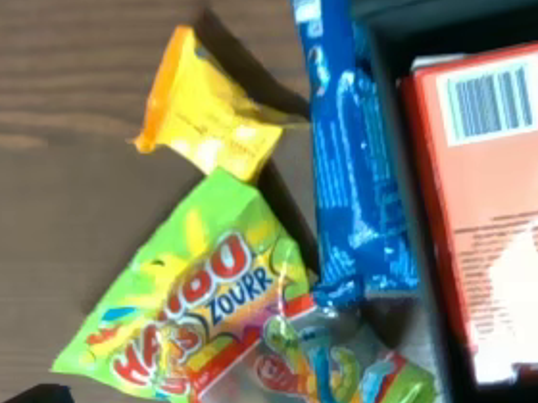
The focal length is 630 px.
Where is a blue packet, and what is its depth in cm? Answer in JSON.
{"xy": [362, 219], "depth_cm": 27.6}
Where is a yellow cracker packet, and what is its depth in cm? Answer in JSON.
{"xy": [208, 121], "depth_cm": 28.4}
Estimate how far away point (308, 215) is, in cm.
32.0
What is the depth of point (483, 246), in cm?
25.5
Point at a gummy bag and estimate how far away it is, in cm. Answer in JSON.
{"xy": [216, 273], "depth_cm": 30.2}
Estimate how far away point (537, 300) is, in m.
0.254
